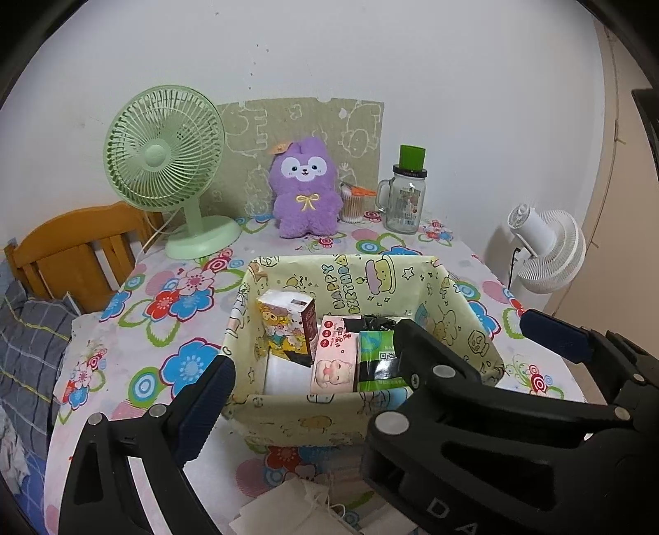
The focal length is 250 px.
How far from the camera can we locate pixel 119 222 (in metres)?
0.47

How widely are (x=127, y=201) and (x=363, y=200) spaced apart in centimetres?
47.9

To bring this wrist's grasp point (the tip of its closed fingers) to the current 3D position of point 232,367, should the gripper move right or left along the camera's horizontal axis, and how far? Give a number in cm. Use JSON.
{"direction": "left", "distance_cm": 4.6}

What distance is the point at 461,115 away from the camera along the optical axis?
49.0cm

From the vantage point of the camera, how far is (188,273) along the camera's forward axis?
0.39 metres

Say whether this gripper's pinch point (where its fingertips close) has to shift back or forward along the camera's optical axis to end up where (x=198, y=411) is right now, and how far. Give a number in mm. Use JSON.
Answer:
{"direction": "back", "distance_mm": 56}

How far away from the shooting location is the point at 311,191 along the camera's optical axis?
461mm

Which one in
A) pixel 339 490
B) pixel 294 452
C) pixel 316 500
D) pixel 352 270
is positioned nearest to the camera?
pixel 316 500

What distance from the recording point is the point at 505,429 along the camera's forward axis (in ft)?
0.15

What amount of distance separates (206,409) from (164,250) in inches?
20.02

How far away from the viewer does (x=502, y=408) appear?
48 mm

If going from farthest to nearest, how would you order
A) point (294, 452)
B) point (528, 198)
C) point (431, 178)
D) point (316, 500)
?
point (528, 198) → point (431, 178) → point (294, 452) → point (316, 500)

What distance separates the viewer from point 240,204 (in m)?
0.57

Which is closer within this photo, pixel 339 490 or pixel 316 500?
pixel 316 500

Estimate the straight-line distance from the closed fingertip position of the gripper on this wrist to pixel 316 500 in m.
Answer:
0.12

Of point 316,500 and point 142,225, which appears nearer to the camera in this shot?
point 316,500

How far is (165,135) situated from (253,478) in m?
0.43

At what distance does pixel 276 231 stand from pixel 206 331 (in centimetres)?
28.8

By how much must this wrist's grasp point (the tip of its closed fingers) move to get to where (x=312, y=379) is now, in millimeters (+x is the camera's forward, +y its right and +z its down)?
(98, -18, 52)

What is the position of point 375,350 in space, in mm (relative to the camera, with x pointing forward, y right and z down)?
(213, 38, 54)

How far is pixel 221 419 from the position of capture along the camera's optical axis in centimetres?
20.3

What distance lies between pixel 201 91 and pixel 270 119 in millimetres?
185

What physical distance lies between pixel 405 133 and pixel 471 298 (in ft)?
1.40

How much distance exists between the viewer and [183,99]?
0.24 metres

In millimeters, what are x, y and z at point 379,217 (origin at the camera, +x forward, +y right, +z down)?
(590, 115, -169)

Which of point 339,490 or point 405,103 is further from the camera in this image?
point 405,103

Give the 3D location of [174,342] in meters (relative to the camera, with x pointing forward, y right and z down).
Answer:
(0.273, -0.201, 0.070)
